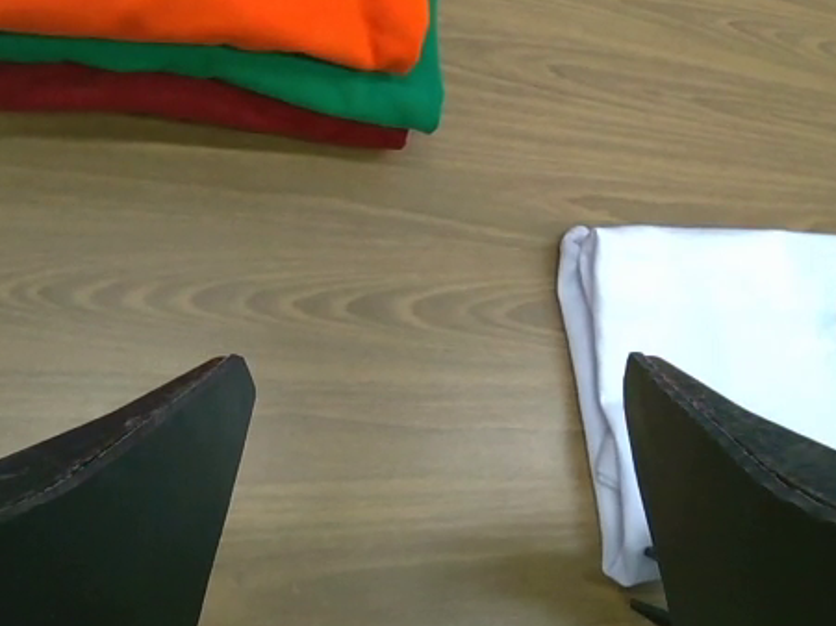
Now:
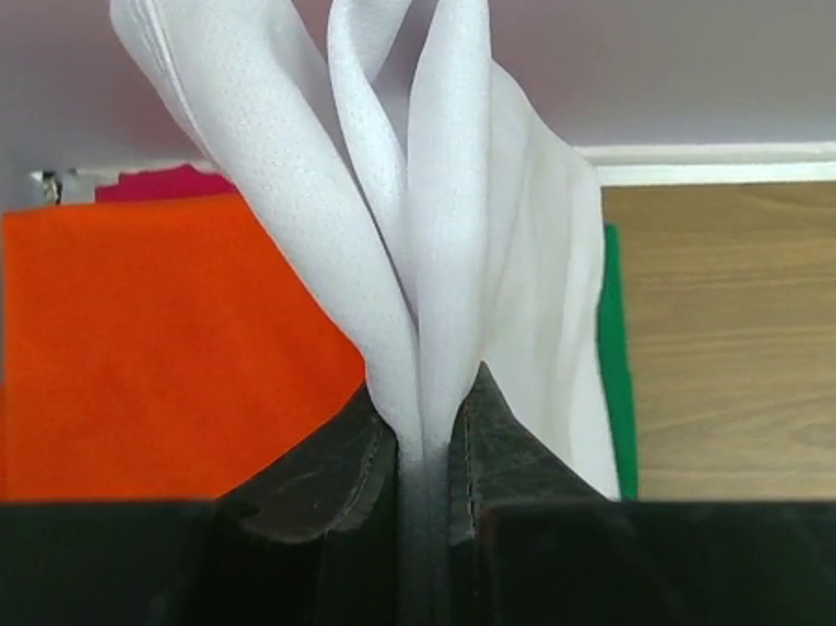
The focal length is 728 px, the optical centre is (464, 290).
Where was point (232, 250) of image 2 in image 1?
out of view
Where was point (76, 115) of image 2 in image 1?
out of view
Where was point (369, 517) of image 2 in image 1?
on the gripper
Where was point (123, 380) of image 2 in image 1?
out of view
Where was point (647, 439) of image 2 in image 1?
[441, 42]
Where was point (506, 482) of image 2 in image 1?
on the gripper
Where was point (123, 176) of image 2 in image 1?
out of view
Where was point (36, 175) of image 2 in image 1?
out of view
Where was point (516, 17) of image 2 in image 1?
out of view
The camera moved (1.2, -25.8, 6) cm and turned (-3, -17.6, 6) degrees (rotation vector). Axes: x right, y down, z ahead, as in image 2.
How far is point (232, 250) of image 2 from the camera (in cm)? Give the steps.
Same point in image 1: out of view, so can't triangulate
Estimated depth ≈ 29.2 cm
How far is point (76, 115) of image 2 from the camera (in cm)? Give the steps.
Same point in image 1: out of view, so can't triangulate
Estimated depth ≈ 34.2 cm
